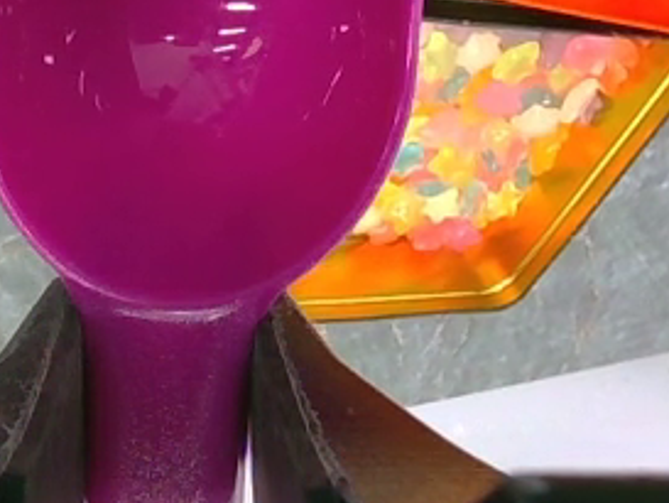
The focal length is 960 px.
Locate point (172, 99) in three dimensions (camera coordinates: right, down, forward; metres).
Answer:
(-0.020, -0.019, 0.117)

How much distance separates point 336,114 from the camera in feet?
0.392

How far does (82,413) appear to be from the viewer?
112 mm

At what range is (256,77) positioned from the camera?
0.387 feet

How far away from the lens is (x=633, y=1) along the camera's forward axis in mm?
368

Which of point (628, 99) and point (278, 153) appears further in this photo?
point (628, 99)

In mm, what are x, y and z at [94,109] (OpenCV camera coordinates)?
(-30, -18, 115)

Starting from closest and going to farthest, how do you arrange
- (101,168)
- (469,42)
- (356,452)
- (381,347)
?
(356,452) → (101,168) → (469,42) → (381,347)

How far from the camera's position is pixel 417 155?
437mm

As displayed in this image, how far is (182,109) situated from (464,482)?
0.060m

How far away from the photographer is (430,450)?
0.088 meters

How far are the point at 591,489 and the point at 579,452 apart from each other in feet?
2.345

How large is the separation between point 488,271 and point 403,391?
18.0 centimetres

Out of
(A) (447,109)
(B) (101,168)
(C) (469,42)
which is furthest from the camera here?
(A) (447,109)

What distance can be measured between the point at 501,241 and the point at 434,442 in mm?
413

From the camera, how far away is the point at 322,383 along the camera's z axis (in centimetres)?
10.3

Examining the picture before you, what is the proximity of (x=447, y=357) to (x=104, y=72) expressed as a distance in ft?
1.773

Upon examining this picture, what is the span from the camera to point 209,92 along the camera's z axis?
117 mm

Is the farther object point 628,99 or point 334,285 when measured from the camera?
point 334,285

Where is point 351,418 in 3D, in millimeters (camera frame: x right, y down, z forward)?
(1, 16, 95)

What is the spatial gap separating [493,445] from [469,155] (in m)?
0.315

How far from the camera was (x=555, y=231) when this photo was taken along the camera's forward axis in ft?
1.537

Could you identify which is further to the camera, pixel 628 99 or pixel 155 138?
pixel 628 99
